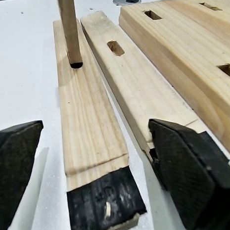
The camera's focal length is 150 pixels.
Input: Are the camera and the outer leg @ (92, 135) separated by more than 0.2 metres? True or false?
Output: False.
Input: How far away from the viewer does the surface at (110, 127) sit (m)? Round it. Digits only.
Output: 0.10
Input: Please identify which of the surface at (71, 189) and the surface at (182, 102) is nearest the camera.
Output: surface at (71, 189)
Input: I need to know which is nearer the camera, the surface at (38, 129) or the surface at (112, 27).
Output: surface at (38, 129)
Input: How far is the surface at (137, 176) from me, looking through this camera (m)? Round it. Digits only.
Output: 0.10
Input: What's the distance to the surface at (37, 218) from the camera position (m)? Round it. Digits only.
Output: 0.08
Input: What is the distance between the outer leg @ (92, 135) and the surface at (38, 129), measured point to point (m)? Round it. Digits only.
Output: 0.03
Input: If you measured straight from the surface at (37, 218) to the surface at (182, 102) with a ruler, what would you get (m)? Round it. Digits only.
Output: 0.12
